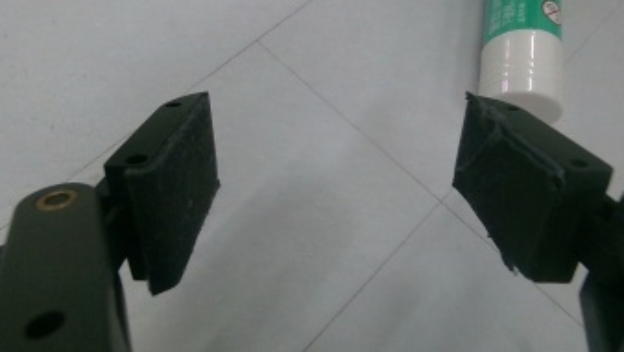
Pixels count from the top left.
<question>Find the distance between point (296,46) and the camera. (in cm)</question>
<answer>15.7 cm</answer>
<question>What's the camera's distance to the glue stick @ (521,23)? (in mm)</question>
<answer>133 mm</answer>
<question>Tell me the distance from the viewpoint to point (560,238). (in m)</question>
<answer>0.076 m</answer>
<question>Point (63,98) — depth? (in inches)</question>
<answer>5.7 in</answer>
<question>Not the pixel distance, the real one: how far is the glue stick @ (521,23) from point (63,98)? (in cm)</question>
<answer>16.4 cm</answer>
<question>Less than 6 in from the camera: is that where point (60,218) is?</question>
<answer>Yes</answer>
